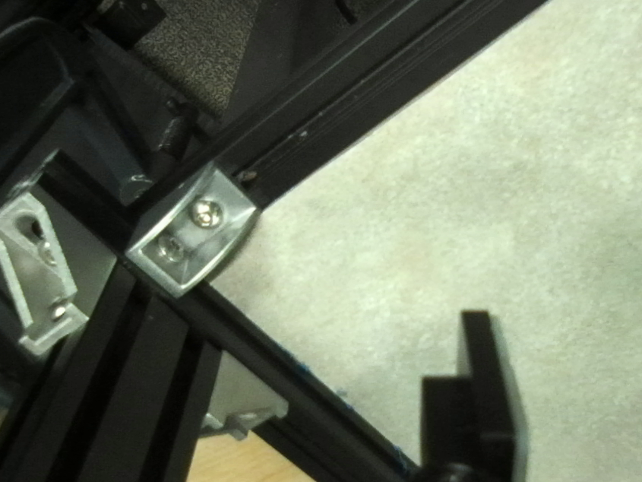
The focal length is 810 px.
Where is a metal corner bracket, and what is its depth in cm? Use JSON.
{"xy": [193, 229], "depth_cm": 22.6}
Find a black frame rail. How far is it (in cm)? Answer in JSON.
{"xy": [450, 42], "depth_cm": 20.2}
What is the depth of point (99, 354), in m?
0.193
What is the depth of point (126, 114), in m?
0.355
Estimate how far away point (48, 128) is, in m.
0.296
